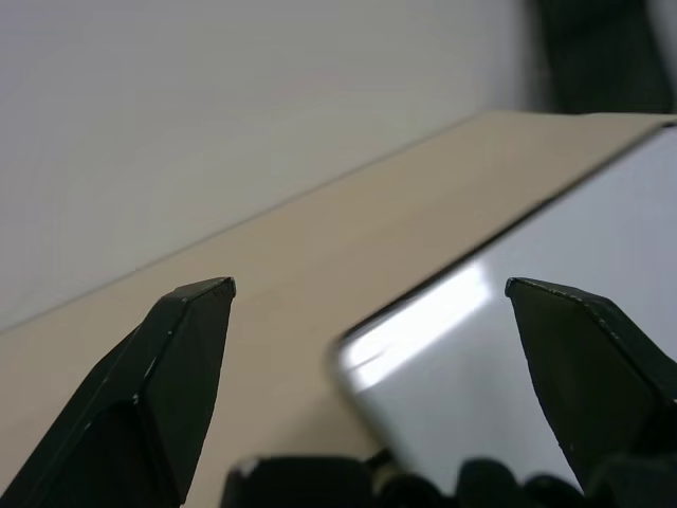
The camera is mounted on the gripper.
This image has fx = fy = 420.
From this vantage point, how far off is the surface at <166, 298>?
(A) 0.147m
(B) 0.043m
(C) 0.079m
C

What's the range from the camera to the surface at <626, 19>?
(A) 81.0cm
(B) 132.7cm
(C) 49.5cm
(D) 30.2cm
A

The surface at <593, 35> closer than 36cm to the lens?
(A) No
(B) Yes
A

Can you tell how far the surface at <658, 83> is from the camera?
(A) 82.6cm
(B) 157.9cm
A

